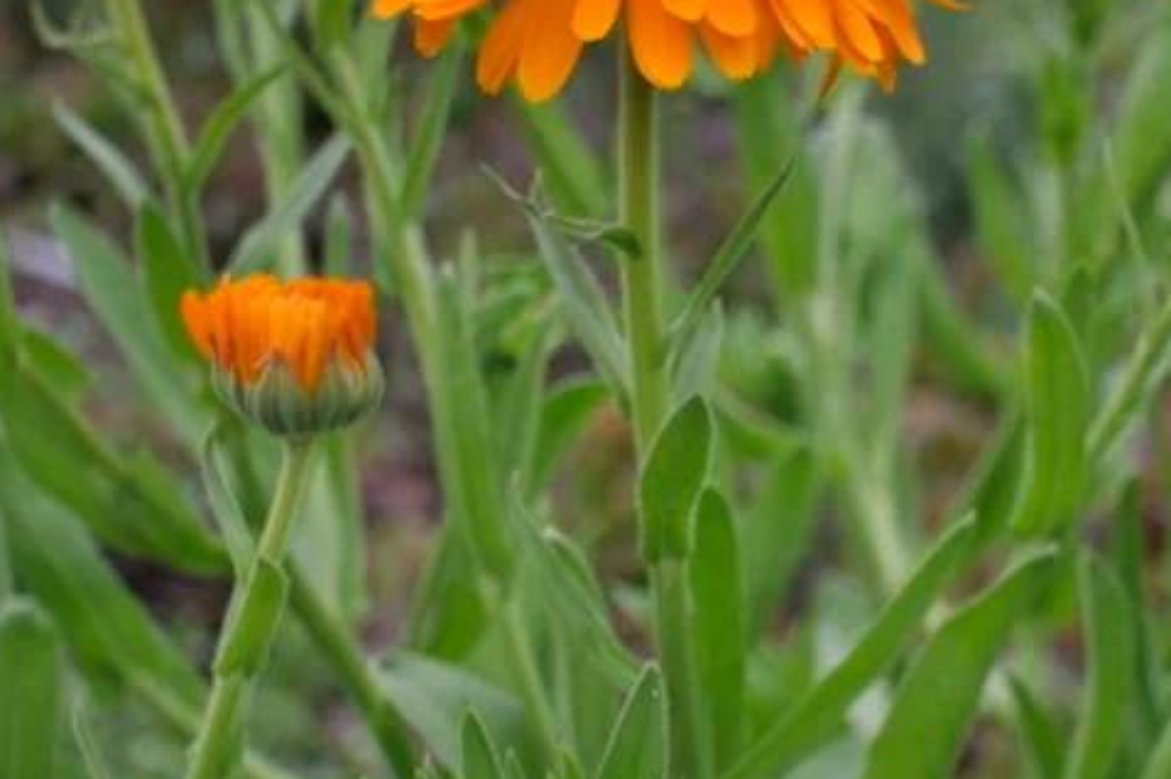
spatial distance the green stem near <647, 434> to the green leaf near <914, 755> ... 6.5 cm.
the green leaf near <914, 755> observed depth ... 41.7 cm.
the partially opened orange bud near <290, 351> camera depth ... 34.9 cm.
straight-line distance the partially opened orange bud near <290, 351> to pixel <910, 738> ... 10.2 cm.
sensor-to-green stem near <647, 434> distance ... 37.3 cm.
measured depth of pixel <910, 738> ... 41.7 cm.
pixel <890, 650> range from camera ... 41.2 cm.
